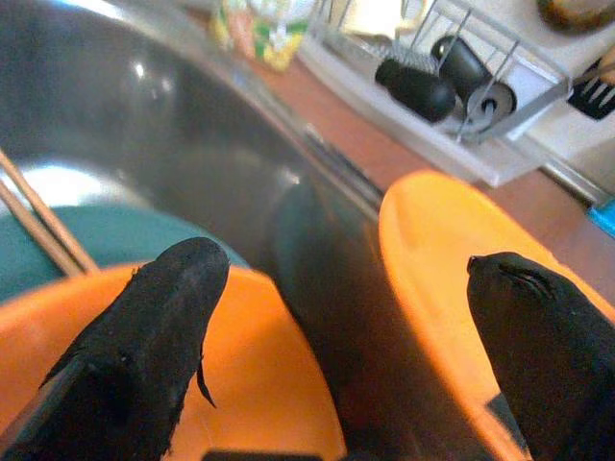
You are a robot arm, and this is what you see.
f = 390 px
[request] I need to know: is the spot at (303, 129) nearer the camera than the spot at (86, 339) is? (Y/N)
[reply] N
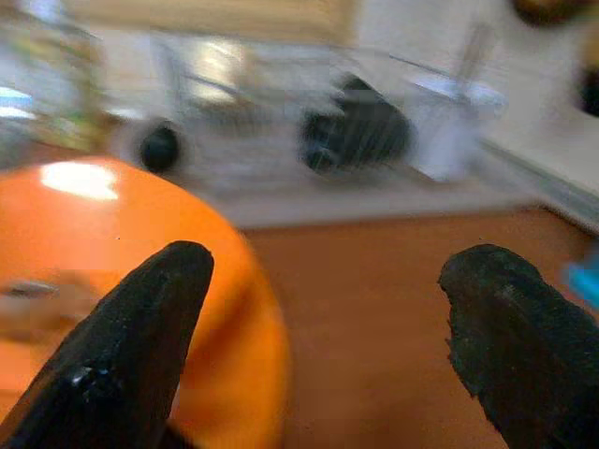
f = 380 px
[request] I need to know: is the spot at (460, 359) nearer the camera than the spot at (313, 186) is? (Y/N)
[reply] Y
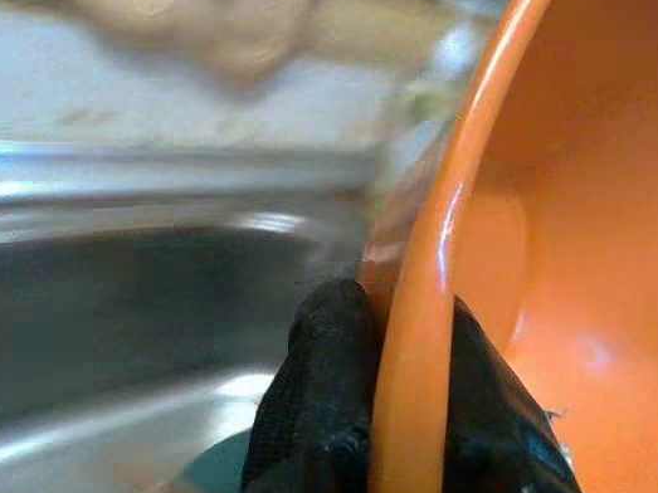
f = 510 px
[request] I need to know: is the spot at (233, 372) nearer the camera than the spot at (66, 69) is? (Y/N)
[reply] N
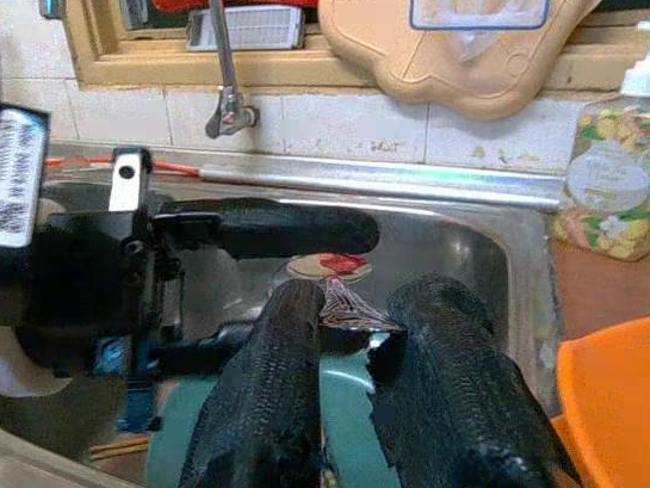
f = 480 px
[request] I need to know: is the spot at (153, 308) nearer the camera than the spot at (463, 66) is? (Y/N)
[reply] Y
